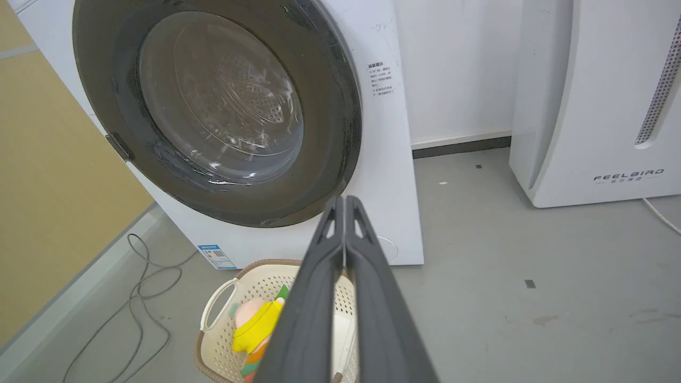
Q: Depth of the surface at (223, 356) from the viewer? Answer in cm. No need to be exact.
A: 50
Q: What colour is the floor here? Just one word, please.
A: Grey
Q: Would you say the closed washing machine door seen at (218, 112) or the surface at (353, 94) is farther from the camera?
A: closed washing machine door seen at (218, 112)
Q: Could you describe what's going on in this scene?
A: A front-loading machine with a big round door stands on a grey floor, with a basket holding some colourful items in front of it. A white appliance sits off to the right, and a cable lies on the floor to the left. The dark jaws of a gripper reach in from the bottom of the view.
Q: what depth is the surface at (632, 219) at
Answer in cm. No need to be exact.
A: 58
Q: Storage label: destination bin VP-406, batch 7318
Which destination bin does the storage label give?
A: The label gives destination bin VP-406.
